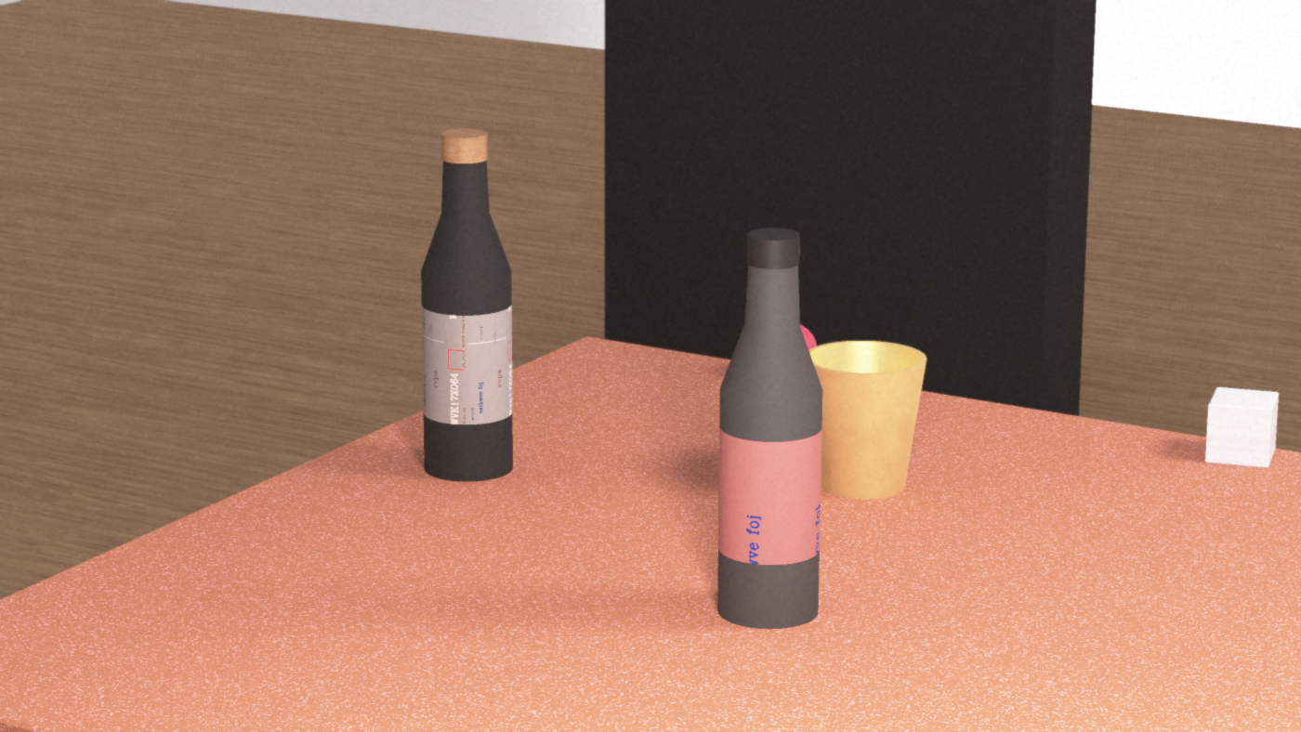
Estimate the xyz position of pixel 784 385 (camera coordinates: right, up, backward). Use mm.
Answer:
(77, -11, -1848)

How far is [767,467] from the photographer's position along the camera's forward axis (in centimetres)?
185.8

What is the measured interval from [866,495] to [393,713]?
466mm

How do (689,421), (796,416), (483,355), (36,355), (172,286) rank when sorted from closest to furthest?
(796,416)
(483,355)
(689,421)
(36,355)
(172,286)

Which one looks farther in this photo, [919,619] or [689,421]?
[689,421]

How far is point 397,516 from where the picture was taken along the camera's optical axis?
2.077 m

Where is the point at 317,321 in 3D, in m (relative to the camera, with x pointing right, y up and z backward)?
(-0.537, 0.071, -5.184)

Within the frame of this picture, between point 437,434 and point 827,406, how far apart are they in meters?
0.262

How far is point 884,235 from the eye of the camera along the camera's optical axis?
4.597 m

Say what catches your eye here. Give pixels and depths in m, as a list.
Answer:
- block (1241, 427): 2.178 m
- cup (867, 415): 2.091 m

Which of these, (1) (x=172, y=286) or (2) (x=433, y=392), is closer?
(2) (x=433, y=392)

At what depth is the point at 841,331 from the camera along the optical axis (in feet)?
15.323

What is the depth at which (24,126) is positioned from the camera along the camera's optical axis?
260.63 inches

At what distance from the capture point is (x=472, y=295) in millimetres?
2111

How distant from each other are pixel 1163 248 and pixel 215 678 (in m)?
4.050

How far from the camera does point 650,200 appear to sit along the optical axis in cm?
478.1

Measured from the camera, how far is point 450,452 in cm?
214.3

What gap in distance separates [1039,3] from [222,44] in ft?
11.455
